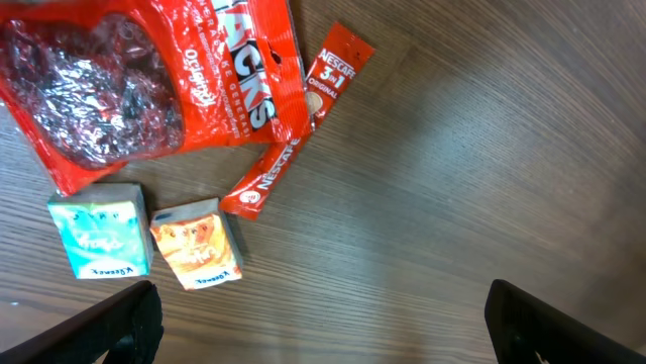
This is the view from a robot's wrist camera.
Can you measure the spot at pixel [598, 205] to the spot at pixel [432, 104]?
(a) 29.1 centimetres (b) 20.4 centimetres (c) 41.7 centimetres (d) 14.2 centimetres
a
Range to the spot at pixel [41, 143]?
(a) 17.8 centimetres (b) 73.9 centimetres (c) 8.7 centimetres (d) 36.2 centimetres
a
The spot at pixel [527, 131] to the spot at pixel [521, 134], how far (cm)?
0.6 centimetres
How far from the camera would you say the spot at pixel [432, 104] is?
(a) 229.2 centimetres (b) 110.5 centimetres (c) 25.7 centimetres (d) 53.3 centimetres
c
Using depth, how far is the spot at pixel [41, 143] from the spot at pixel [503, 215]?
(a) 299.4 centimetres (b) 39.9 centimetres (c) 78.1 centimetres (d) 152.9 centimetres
b
